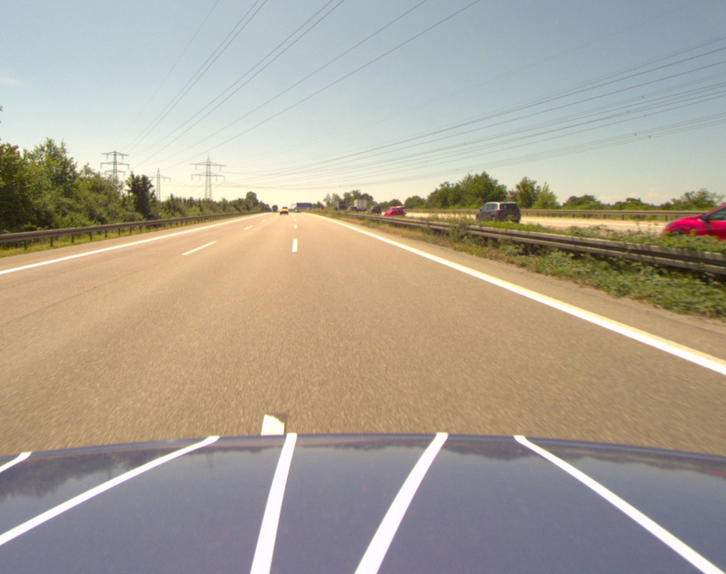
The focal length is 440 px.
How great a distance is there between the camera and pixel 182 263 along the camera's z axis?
12.9 meters

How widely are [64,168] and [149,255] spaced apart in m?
19.8

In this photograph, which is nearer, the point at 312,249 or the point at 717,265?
the point at 717,265

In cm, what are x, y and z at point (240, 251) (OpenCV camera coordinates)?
(-465, -131, 1608)

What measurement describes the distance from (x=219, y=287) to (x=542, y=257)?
791 cm

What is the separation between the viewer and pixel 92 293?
837 cm

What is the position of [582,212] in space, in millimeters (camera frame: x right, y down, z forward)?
(18342, -6794, 41270)

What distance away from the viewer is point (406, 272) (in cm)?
1093

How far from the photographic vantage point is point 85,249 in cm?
1752

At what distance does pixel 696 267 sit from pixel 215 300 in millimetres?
7738

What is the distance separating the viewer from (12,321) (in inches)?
244

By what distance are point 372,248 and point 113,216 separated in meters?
26.1

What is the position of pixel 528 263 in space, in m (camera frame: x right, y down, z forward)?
(3.95, -0.66, 11.85)

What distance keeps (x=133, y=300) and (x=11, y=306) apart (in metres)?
2.10

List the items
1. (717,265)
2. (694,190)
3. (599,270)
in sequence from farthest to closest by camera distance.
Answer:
(694,190)
(599,270)
(717,265)

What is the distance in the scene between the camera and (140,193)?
1516 inches

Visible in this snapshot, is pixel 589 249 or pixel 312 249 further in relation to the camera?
pixel 312 249

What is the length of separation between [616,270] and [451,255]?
196 inches

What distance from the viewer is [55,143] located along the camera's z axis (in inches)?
1107

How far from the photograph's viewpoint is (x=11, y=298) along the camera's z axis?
8010 mm

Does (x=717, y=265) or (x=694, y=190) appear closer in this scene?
(x=717, y=265)

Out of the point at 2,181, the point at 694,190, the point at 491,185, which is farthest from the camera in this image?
the point at 491,185

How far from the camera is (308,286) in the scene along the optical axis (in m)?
9.09
